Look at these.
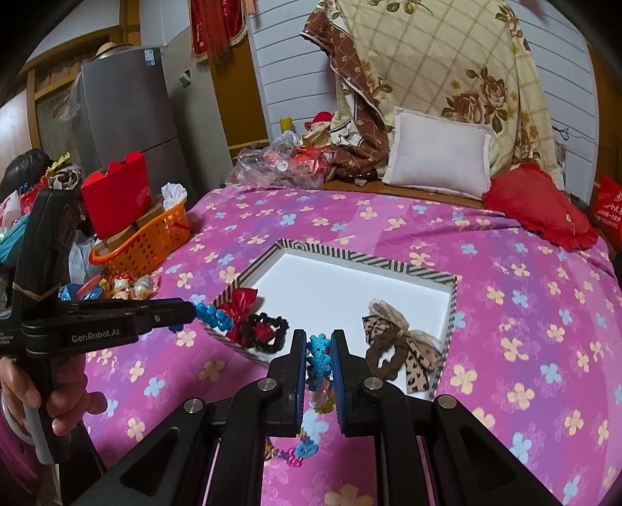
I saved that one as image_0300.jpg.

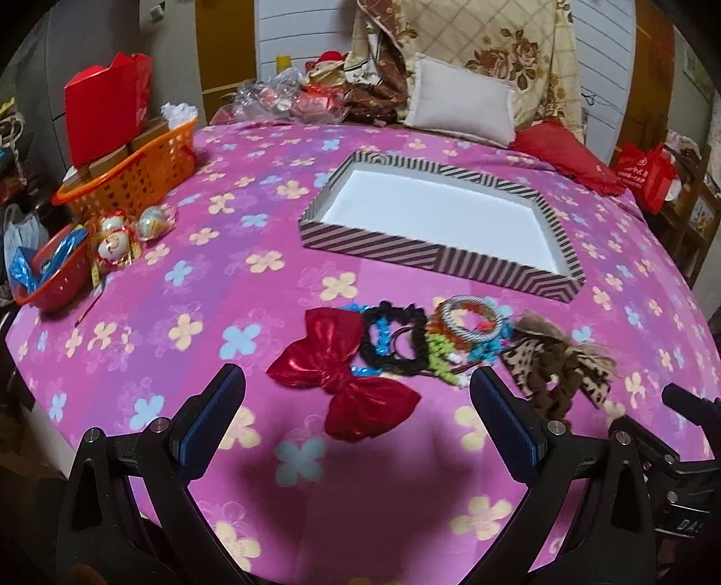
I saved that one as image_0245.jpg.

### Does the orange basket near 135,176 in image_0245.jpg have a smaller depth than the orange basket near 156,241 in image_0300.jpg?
yes

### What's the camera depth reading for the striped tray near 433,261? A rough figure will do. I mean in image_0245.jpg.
~11in

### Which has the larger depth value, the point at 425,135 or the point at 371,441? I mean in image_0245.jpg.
the point at 425,135

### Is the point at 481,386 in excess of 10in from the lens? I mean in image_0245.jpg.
no

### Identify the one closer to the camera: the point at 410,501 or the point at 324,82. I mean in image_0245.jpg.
the point at 410,501

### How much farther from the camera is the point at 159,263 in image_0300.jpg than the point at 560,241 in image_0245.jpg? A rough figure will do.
10in

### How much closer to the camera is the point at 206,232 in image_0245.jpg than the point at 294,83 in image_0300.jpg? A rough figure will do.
23in

